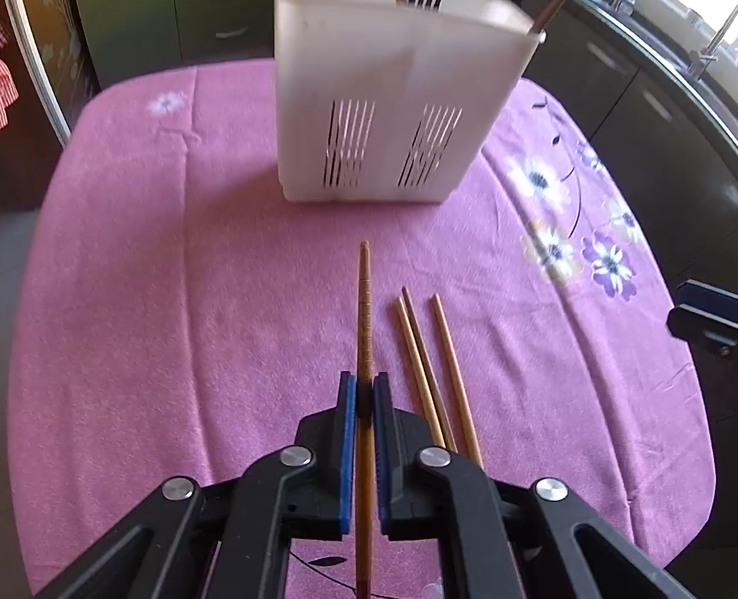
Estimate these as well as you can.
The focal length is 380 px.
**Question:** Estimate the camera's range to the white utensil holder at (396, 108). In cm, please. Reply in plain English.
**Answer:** I'd say 19.1 cm.

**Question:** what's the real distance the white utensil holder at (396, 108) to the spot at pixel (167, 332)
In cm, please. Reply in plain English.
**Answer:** That's roughly 19.1 cm.

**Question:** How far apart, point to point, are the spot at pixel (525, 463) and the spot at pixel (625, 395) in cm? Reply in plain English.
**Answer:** I get 11.3 cm.

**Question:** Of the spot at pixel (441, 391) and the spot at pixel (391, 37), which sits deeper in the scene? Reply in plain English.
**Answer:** The spot at pixel (441, 391), it's more distant.

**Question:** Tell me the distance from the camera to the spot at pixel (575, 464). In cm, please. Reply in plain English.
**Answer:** 21.4 cm or so.

